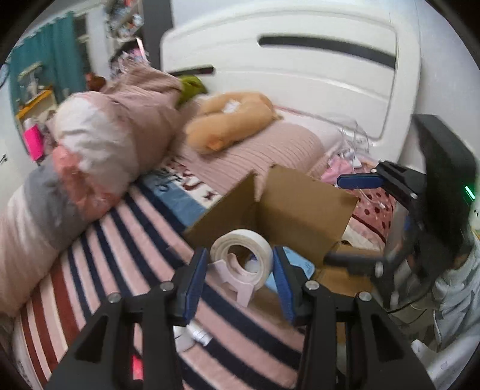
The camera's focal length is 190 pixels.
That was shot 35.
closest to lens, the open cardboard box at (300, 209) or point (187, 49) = The open cardboard box at (300, 209)
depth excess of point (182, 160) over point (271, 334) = 35.3 cm
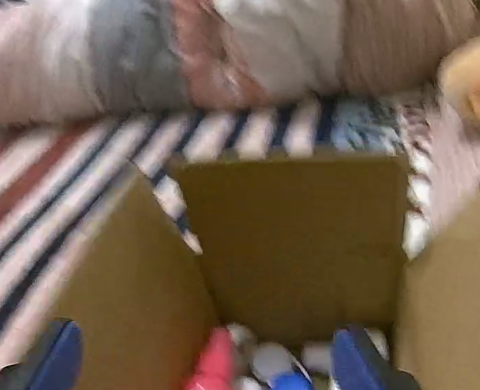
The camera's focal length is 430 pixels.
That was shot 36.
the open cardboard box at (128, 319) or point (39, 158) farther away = Point (39, 158)
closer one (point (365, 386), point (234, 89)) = Point (365, 386)
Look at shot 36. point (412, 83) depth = 62.3 cm
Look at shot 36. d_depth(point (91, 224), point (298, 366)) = 19.1 cm
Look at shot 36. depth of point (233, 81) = 63.1 cm
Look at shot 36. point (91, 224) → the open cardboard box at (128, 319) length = 30.8 cm
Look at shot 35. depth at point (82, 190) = 38.0 cm
